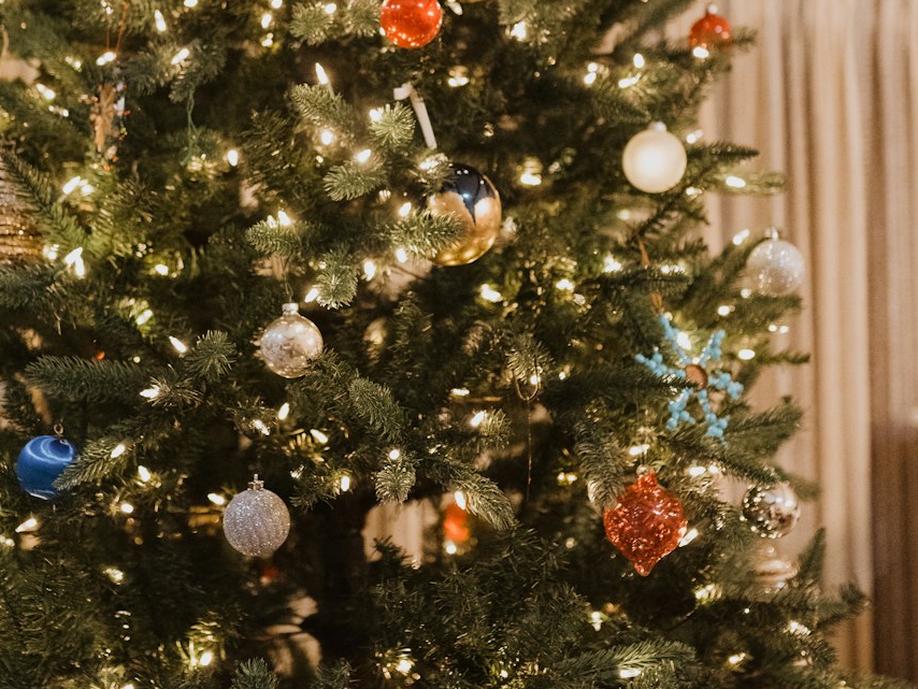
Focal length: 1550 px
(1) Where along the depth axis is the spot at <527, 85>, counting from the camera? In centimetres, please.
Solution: 150.2
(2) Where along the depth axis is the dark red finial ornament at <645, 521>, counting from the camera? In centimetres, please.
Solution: 125.5
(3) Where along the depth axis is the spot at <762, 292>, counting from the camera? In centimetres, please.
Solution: 154.9
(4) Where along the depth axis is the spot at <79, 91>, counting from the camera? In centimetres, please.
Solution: 148.4
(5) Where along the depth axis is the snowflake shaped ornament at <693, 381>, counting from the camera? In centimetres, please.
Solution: 136.9
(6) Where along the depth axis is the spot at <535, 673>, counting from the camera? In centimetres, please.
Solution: 126.3
